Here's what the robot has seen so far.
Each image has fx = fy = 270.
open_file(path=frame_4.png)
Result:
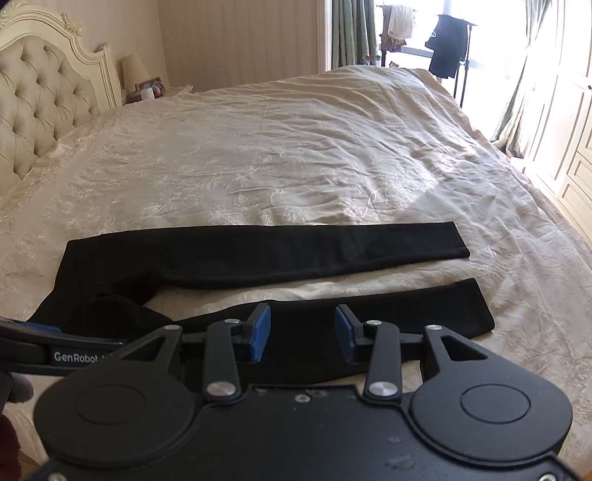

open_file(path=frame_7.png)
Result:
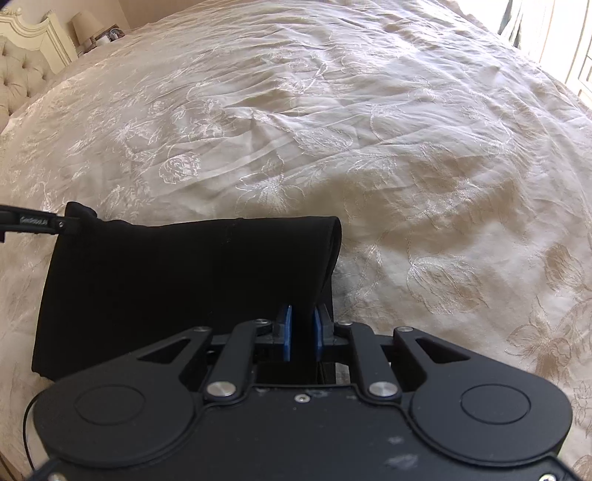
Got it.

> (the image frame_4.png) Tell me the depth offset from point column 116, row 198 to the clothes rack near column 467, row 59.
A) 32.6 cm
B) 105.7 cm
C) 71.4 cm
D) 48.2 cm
B)
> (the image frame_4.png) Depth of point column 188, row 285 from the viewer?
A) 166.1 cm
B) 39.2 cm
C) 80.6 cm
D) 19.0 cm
B)
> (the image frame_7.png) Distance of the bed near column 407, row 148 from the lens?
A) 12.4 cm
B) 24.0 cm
B)
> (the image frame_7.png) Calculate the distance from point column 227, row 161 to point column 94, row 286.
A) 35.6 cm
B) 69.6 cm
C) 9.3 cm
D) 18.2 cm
D)
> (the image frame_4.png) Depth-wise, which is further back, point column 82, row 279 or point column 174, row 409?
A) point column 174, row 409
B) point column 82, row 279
B)
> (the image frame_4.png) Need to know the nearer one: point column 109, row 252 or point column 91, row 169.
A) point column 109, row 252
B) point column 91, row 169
A)
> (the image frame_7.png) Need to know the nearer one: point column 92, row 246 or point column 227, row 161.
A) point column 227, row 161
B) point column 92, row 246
B)
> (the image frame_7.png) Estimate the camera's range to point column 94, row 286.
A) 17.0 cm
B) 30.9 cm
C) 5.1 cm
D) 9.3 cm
A)
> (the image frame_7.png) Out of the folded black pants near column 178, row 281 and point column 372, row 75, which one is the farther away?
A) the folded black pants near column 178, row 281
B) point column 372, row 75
B)
